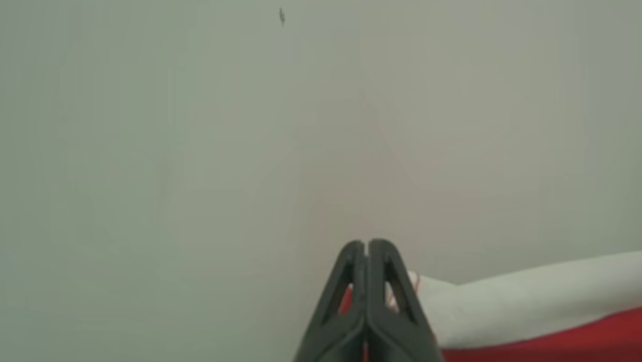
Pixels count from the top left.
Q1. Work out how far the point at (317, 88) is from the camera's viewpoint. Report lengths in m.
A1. ~0.368 m

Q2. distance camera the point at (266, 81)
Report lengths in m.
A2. ~0.355 m

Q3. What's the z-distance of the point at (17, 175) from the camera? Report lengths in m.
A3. ~0.312 m

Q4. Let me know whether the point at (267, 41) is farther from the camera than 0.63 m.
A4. no

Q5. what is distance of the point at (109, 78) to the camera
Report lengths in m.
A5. ~0.323 m

